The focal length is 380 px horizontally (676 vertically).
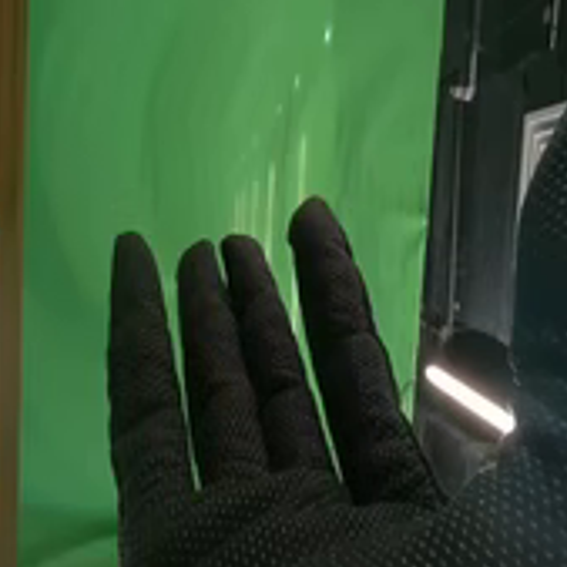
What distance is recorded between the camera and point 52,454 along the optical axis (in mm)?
1140

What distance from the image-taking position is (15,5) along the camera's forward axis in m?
0.415

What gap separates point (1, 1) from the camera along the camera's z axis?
384mm

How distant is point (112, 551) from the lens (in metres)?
1.221

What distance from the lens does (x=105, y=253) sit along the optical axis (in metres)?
1.156

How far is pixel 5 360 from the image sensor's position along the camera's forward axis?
0.426m

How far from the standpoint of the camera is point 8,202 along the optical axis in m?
0.417

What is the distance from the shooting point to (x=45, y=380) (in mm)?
1121

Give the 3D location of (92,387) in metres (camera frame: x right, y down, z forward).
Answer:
(-0.600, 0.183, 1.170)

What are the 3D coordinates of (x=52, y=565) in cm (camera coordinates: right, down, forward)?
(-72.0, 49.3, 115.2)

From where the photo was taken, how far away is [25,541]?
1.123 meters
